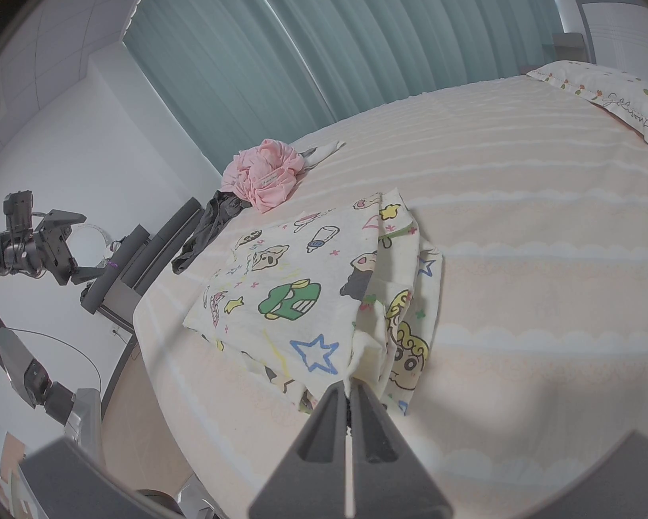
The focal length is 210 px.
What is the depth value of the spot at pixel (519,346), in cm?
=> Approx. 8.5 cm.
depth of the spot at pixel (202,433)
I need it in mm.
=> Approx. 152 mm.
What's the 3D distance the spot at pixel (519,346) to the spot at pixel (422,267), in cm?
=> Approx. 8.9 cm.
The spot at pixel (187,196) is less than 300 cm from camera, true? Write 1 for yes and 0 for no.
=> 1
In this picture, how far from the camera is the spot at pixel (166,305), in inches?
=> Approx. 18.3 in.
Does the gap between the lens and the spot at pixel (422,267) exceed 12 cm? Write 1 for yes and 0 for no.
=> 1
